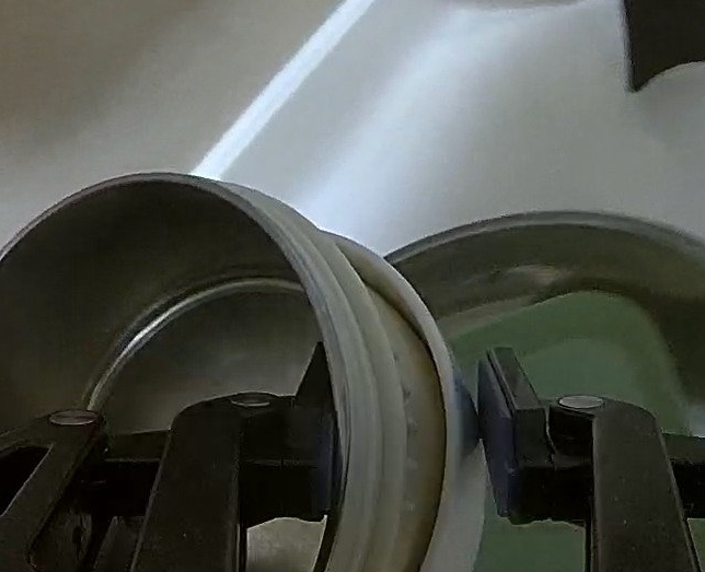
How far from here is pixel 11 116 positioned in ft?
1.082

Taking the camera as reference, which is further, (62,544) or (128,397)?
(128,397)

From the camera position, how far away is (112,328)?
0.184 metres

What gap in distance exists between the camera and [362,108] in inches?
18.06

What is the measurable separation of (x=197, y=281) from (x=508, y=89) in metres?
0.294

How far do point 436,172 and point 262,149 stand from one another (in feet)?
0.298

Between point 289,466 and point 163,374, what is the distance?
0.098 metres

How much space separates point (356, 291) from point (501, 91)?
33.5cm

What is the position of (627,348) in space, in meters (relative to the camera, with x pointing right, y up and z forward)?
(0.092, -0.023, 0.265)

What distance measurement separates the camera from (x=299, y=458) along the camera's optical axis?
0.330ft

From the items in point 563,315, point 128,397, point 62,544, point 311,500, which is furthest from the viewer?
point 563,315

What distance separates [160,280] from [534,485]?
110 mm

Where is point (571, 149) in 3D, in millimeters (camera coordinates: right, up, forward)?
(105, 65, 380)

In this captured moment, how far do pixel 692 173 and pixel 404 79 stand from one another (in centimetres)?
19.8

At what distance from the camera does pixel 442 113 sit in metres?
0.445

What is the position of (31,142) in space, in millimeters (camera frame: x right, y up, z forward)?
(-144, 60, 340)

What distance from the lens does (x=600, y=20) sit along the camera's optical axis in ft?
1.413

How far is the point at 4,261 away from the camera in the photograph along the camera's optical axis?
162 mm

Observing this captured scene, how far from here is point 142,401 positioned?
0.620 ft

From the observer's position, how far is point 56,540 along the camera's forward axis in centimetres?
7.4

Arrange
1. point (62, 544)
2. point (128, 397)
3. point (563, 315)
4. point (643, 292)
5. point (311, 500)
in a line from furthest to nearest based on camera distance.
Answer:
point (563, 315)
point (643, 292)
point (128, 397)
point (311, 500)
point (62, 544)

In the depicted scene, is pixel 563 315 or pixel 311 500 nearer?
pixel 311 500

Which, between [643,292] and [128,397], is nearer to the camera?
[128,397]
